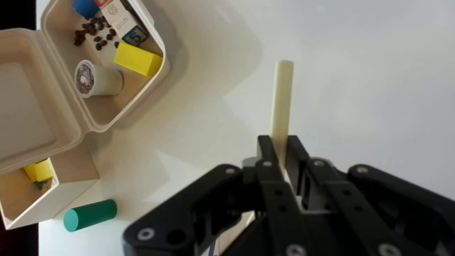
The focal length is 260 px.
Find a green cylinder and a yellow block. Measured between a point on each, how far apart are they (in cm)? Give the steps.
Green cylinder: pixel (86, 215), depth ~ 33.2 cm
Yellow block: pixel (133, 58), depth ~ 33.9 cm
Gap across the image ~ 21.0 cm
Depth gap = 33.9 - 33.2 = 0.7 cm
Total distance = sqrt(gap across the image**2 + depth gap**2) = sqrt(21.0**2 + 0.7**2) = 21.0 cm
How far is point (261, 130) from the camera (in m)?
0.302
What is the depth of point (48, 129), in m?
0.364
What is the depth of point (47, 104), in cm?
38.3
